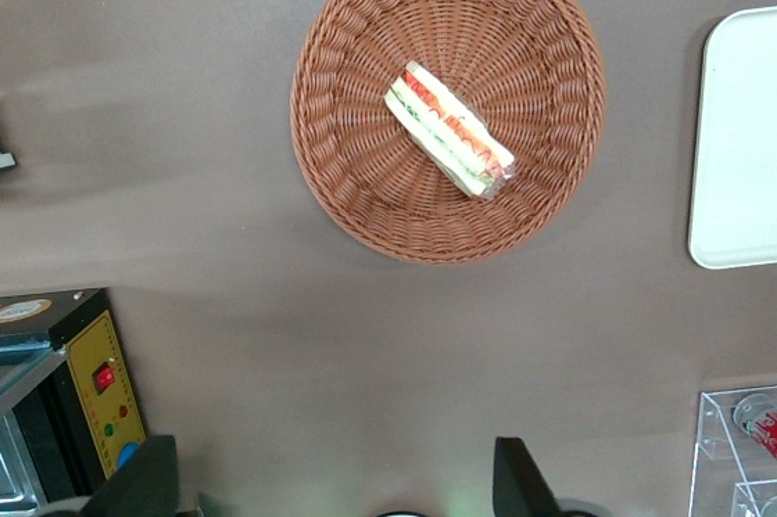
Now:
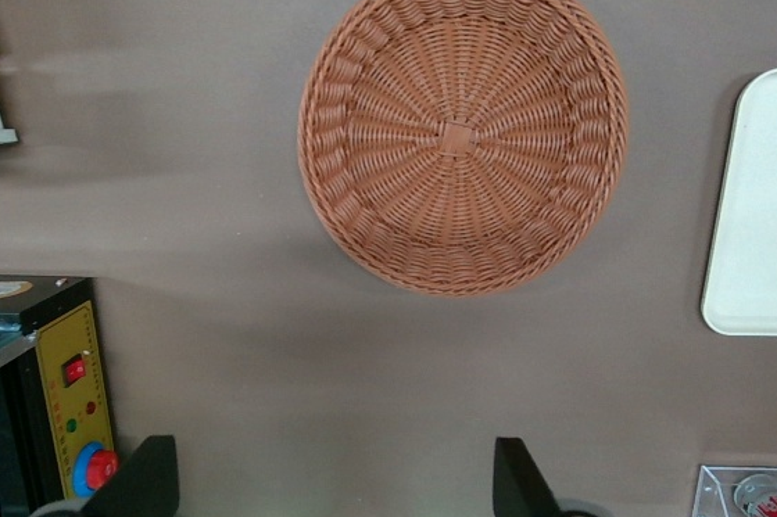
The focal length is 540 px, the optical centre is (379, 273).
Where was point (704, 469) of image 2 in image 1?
[704, 395]
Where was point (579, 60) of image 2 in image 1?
[552, 24]
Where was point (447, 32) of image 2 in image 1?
[423, 11]
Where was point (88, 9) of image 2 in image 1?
[67, 25]
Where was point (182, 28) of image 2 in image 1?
[163, 34]
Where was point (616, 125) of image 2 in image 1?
[593, 83]
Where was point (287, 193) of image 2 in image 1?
[286, 184]
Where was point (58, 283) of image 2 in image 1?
[76, 297]
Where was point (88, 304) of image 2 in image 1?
[106, 313]
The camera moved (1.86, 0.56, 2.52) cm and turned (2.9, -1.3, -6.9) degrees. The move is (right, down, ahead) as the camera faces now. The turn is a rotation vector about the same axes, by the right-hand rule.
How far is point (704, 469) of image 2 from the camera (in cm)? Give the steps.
Same point in image 1: (704, 395)
Lens distortion: small
Without the rotation = (704, 395) rotated by (-2.9, 1.3, 6.9) degrees = (707, 466)
Parallax in x = 707 - 704 = 3 px, too small to triangulate
Estimated depth ≈ 62.0 cm
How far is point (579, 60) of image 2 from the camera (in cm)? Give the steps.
Same point in image 1: (552, 24)
Lens distortion: small
Without the rotation = (552, 24) rotated by (-2.9, 1.3, 6.9) degrees = (589, 77)
Parallax in y = 77 - 60 = 17 px
Pixels from centre = 77 - 273 = -196 px
Depth = (focal length × move down - pixels from centre × move ahead) / parallax = (540 × 0.56 - (-196) × 2.52) / 17 = (302.4 - (-493.92)) / 17 = 796.32 / 17 = 46.8 cm
